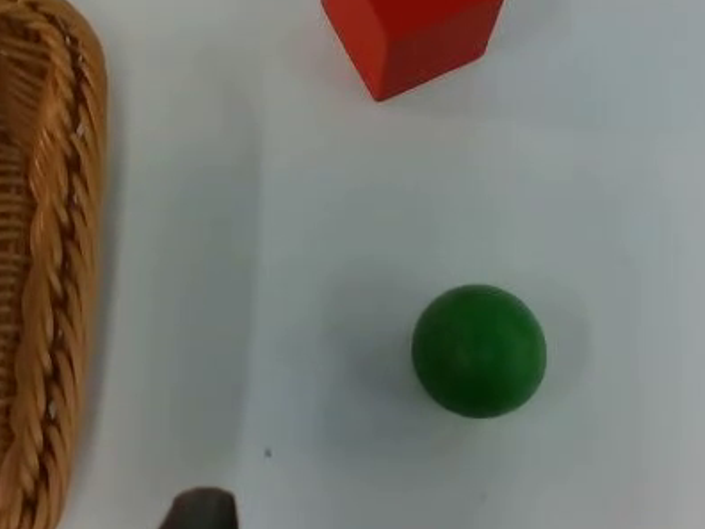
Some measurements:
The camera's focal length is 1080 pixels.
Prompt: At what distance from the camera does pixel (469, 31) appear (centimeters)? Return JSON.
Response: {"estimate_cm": 39.7}

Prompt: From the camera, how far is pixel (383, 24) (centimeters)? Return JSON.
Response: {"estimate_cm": 37.4}

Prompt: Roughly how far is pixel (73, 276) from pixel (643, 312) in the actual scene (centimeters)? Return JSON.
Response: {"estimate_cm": 20.2}

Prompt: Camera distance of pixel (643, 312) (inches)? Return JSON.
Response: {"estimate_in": 15.6}

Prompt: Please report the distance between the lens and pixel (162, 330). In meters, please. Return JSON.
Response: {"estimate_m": 0.380}

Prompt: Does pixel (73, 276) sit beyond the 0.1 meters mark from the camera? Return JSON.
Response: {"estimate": true}

